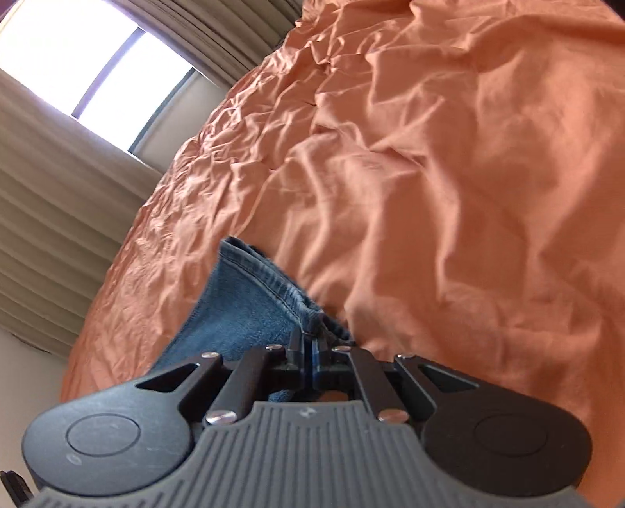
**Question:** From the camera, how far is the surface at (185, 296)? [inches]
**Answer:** around 12.1 in

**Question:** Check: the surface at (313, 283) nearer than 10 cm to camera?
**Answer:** no

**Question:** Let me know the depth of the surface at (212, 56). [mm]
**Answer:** around 1077 mm

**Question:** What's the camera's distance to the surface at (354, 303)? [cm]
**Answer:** around 15.9 cm

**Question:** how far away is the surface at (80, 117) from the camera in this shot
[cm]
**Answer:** around 107.9 cm

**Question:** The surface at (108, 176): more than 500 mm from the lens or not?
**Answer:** yes

